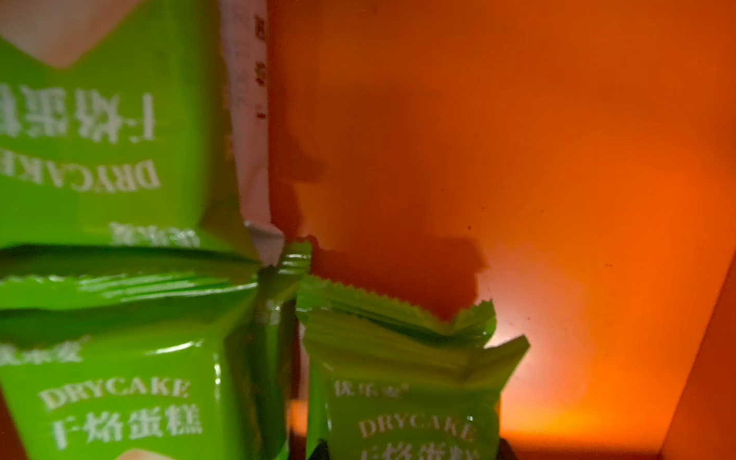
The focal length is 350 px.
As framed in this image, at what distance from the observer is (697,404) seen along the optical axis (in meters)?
0.093

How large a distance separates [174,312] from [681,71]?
0.428ft

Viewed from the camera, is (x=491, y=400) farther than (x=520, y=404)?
No

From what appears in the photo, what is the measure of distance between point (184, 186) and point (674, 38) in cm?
11.4

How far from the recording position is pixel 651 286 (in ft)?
0.310

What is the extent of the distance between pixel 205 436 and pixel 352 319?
0.040 meters

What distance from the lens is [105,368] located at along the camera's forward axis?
0.076m

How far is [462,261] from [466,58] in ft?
0.160

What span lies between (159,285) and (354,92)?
0.192 feet

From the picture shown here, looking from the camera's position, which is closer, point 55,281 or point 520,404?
point 55,281

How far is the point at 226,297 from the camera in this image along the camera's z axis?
7.9 cm

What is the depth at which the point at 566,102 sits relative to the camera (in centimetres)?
8.6

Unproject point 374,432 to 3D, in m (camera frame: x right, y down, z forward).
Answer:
(0.002, 0.043, 0.076)

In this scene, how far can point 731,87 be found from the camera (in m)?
0.081

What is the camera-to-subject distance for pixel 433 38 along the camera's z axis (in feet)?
0.279

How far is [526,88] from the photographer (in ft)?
0.281

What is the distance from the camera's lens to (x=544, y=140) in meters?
0.088

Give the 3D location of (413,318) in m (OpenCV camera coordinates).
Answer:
(0.012, 0.021, 0.087)

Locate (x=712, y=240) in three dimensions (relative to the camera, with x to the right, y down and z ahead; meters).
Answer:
(0.101, 0.003, 0.090)

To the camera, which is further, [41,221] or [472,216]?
[472,216]

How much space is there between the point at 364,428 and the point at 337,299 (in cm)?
2.9
